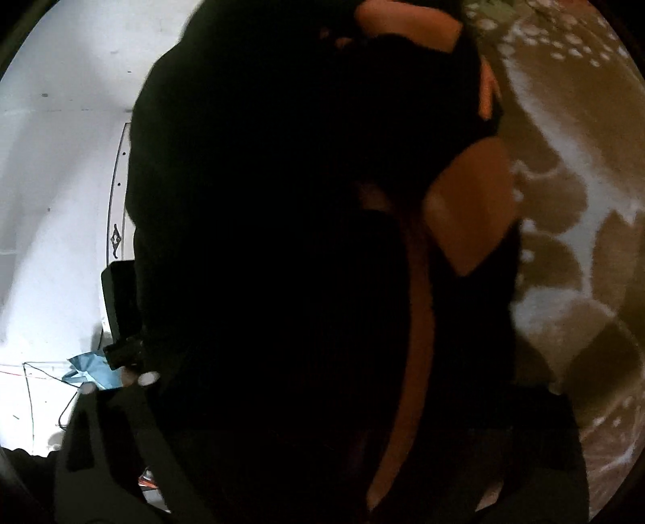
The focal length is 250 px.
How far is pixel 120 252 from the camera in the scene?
85.7 cm

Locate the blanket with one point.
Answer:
(584, 202)

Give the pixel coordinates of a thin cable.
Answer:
(30, 398)

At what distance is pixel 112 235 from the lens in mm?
830

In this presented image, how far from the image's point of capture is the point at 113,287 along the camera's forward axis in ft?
0.593

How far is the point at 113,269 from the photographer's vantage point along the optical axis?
0.185 metres

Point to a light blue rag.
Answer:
(86, 369)
